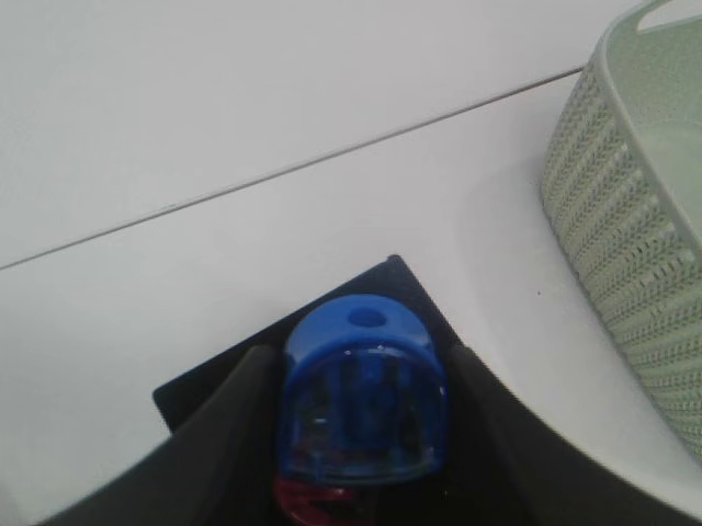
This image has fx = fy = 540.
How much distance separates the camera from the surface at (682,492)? 22.5cm
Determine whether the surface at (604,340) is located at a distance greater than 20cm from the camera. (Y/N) Y
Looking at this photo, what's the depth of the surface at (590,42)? 32.1cm
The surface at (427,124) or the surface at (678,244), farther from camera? the surface at (427,124)
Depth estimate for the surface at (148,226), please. 24.7cm
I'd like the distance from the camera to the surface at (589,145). 22.2cm
